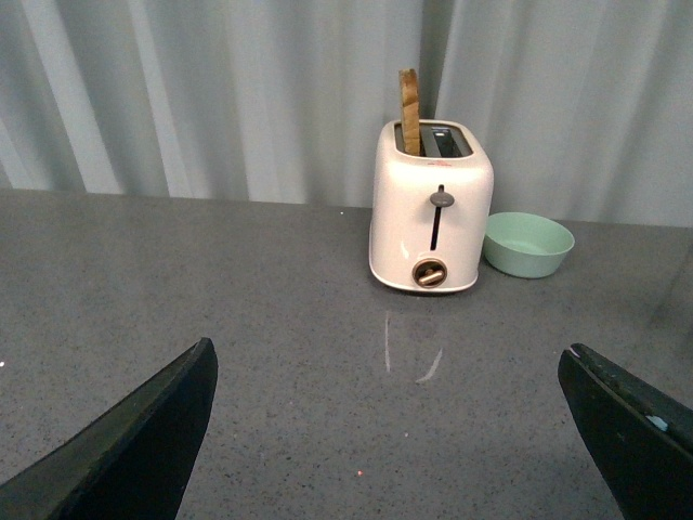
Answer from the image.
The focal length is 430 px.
Give the straight-line distance between the cream toaster at (431, 197) and the tool tip. I need it in cm. Tell me briefly.
=> 35.7 centimetres.
